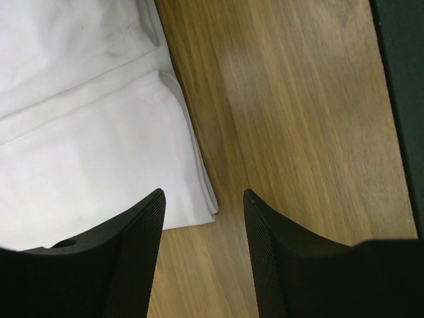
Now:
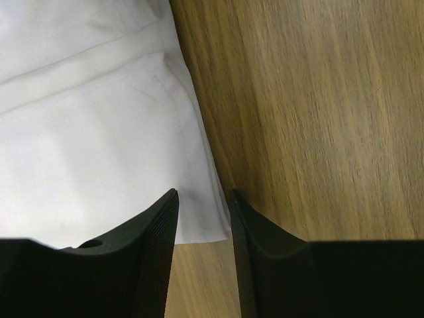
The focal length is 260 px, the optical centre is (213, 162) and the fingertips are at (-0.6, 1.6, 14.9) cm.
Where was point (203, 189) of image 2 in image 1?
[191, 183]
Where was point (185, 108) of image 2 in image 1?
[176, 113]
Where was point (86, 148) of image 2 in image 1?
[99, 153]
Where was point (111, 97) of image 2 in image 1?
[119, 109]
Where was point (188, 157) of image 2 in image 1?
[179, 155]
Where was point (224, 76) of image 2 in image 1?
[206, 93]
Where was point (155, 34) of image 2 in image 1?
[153, 58]
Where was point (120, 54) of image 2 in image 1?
[128, 75]
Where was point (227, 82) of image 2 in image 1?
[208, 97]
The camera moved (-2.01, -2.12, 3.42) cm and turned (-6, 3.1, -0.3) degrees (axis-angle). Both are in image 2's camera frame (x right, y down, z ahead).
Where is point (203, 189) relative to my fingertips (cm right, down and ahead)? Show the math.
In image 1: (191, 183)
Lens distortion: small
Without the rotation = (191, 183) rotated by (6, -3.1, 0.3) degrees = (177, 156)
Shift in y = 156 - 189 = -33 px
Pixels from centre = 156 - 162 = -6 px
Depth = (focal length × move down - pixels from centre × move ahead) / shift = (260 × (-2.12) - (-6) × 3.42) / (-33) = (-551.2 - (-20.52)) / (-33) = -530.68 / (-33) = 16.1 cm
Right of the camera = (x - centre x) × depth / focal length = (203 - 213) × 16.1 / 260 = -0.6 cm
Down from the camera = (y - centre y) × depth / focal length = (189 - 162) × 16.1 / 260 = 1.7 cm
From the fingertips = (right, down, depth) - fingertips = (-0.6, 1.7, 16.1) - (-0.6, 1.6, 14.9) = (0.0, 0.1, 1.2) cm
Would closing now pinch that exact spot? maybe
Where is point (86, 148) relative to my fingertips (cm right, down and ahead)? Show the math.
In image 1: (99, 153)
Lens distortion: small
Without the rotation = (99, 153) rotated by (6, -3.1, 0.3) degrees = (81, 124)
Shift in y = 124 - 148 = -24 px
Pixels from centre = 124 - 162 = -38 px
Depth = (focal length × move down - pixels from centre × move ahead) / shift = (260 × (-2.12) - (-38) × 3.42) / (-24) = (-551.2 - (-129.96)) / (-24) = -421.24 / (-24) = 17.6 cm
Right of the camera ≈ -8.7 cm
Down from the camera ≈ -1.0 cm
From the fingertips = (right, down, depth) - fingertips = (-8.7, -1.0, 17.6) - (-0.6, 1.6, 14.9) = (-8.1, -2.6, 2.7) cm
Would closing now pinch that exact spot? no
